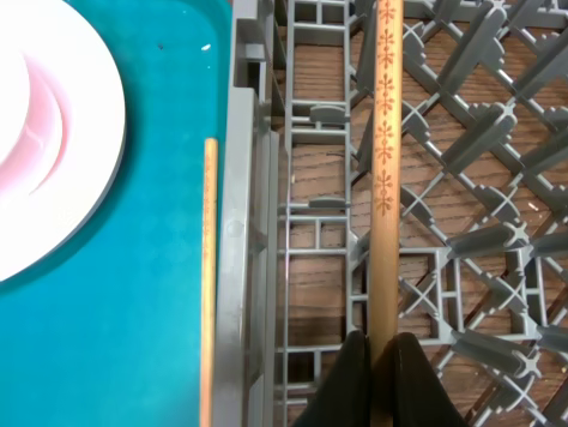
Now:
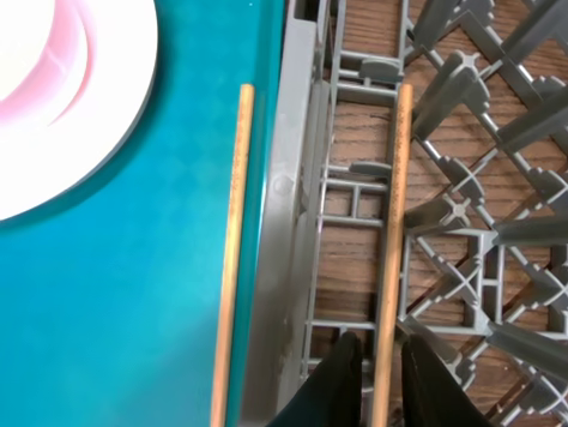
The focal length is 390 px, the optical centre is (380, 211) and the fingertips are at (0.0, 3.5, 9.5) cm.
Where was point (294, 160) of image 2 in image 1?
[242, 206]
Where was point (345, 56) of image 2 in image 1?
[296, 105]
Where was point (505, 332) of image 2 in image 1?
[465, 339]
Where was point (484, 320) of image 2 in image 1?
[448, 330]
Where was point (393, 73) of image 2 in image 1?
[340, 115]
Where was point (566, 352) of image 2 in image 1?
[508, 348]
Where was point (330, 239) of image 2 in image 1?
[299, 270]
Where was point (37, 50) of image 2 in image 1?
[18, 130]
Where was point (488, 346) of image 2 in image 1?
[453, 353]
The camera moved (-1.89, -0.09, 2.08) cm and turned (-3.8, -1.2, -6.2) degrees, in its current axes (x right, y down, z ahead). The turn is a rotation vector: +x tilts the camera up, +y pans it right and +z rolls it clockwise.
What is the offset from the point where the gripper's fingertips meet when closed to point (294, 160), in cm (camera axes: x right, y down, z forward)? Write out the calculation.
Same point in image 1: (242, 206)
Lens distortion: small
Without the rotation = (242, 206) rotated by (3.8, 1.2, 6.2) degrees = (253, 166)
Shift in x = 253 - 294 = -41 px
Pixels from centre = 253 - 380 = -127 px
Depth = (focal length · move right - pixels from centre · move ahead) / shift = (390 · (-1.89) - (-127) · 2.08) / (-41) = (-737.1 - (-264.16)) / (-41) = -472.94 / (-41) = 11.5 cm
Right of the camera = (x - centre x) · depth / focal length = (294 - 380) · 11.5 / 390 = -2.5 cm
Down from the camera = (y - centre y) · depth / focal length = (160 - 211) · 11.5 / 390 = -1.5 cm
Offset = (right, down, depth) - fingertips = (-2.5, -1.5, 11.5) - (0.0, 3.5, 9.5) = (-2.5, -5.0, 2.0) cm
Is that point where the fingertips would close? no
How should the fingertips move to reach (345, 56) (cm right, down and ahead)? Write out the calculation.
Same point in image 1: (296, 105)
Lens distortion: small
Without the rotation = (296, 105) rotated by (3.8, 1.2, 6.2) degrees = (316, 69)
Shift in x = 316 - 345 = -29 px
Pixels from centre = 316 - 380 = -64 px
Depth = (focal length · move right - pixels from centre · move ahead) / shift = (390 · (-1.89) - (-64) · 2.08) / (-29) = (-737.1 - (-133.12)) / (-29) = -603.98 / (-29) = 20.8 cm
Right of the camera = (x - centre x) · depth / focal length = (345 - 380) · 20.8 / 390 = -1.9 cm
Down from the camera = (y - centre y) · depth / focal length = (56 - 211) · 20.8 / 390 = -8.3 cm
Offset = (right, down, depth) - fingertips = (-1.9, -8.3, 20.8) - (0.0, 3.5, 9.5) = (-1.9, -11.8, 11.3) cm
Is that point where the fingertips would close? no
